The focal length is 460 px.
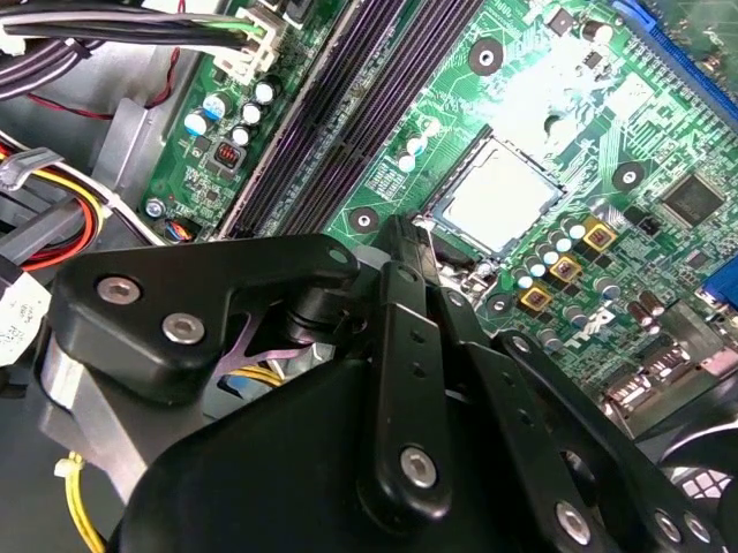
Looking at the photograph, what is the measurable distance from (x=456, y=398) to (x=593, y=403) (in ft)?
0.127

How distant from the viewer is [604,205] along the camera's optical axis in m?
0.185

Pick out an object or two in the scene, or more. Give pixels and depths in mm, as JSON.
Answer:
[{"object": "green motherboard", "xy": [541, 69], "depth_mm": 159}, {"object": "cpu", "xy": [504, 199], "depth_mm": 178}]

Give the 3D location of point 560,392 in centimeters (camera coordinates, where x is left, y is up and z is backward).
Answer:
(-4.6, -2.8, -10.8)

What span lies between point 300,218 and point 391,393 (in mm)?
121

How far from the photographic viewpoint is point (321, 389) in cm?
7.8

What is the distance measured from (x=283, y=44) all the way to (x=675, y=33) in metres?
0.123

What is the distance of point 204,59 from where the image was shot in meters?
0.158

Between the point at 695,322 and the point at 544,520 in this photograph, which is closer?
the point at 544,520

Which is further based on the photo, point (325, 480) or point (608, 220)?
point (608, 220)

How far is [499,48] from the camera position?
0.156 metres

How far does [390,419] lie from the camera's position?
0.227 feet

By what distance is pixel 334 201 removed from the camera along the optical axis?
0.179 meters

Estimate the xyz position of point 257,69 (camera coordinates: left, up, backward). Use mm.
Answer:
(34, 63, -141)

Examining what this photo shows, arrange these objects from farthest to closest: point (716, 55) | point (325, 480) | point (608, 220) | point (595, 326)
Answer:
point (595, 326) → point (608, 220) → point (716, 55) → point (325, 480)

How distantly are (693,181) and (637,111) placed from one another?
39mm

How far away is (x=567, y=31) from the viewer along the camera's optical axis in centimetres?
15.2

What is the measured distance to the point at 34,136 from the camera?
7.25 inches
